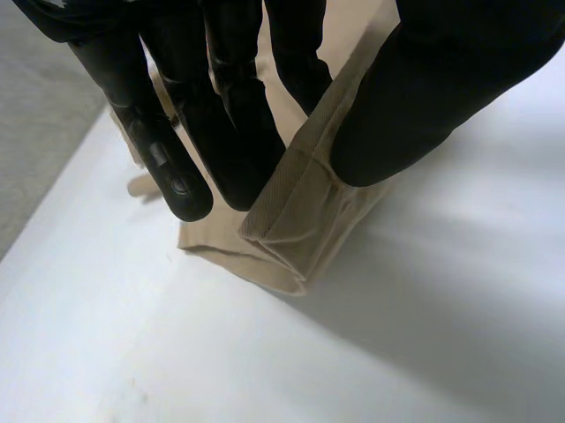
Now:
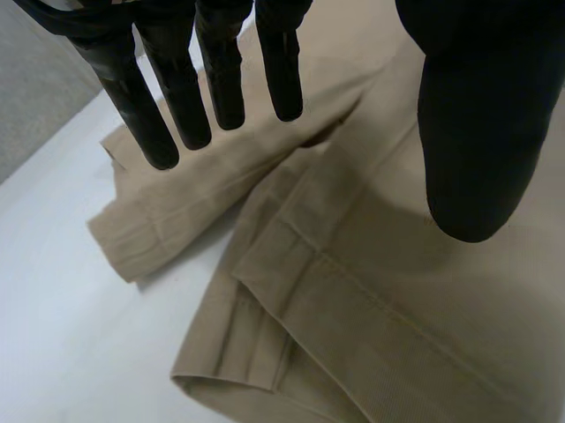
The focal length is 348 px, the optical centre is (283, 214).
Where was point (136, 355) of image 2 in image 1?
[175, 331]
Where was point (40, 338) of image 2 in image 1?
[103, 334]
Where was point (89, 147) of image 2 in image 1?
[100, 176]
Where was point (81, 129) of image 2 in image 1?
[88, 159]
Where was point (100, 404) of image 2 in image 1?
[158, 367]
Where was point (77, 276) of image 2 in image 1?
[118, 284]
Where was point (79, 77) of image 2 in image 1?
[75, 112]
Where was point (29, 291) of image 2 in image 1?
[84, 302]
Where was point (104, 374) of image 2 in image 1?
[156, 348]
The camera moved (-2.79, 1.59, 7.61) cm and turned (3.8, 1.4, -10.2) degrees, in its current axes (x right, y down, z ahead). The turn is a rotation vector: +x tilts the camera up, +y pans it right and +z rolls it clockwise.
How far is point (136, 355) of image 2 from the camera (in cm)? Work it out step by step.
In image 1: (175, 331)
Lens distortion: small
Corrected for the turn = (175, 331) rotated by (-3.8, -1.4, 10.2) degrees = (141, 336)
Disparity in y = 336 − 355 = -19 px
Pixels from centre = 336 − 214 = 122 px
Depth = (focal length × move down − pixels from centre × move ahead) ÷ disparity = (348 × 1.59 − 122 × 7.61) ÷ (-19) = (553.32 − 928.42) ÷ (-19) = -375.1 ÷ (-19) = 19.7 cm
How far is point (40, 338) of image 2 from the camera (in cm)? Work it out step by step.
In image 1: (103, 334)
Lens distortion: small
Corrected for the turn = (103, 334) rotated by (-3.8, -1.4, 10.2) degrees = (67, 326)
Disparity in x = 67 − 40 = 27 px
Pixels from centre = 67 − 283 = -216 px
Depth = (focal length × move right − pixels from centre × move ahead) ÷ disparity = (348 × (-2.79) − (-216) × 7.61) ÷ 27 = (-970.92 − (-1643.76)) ÷ 27 = 672.84 ÷ 27 = 24.9 cm
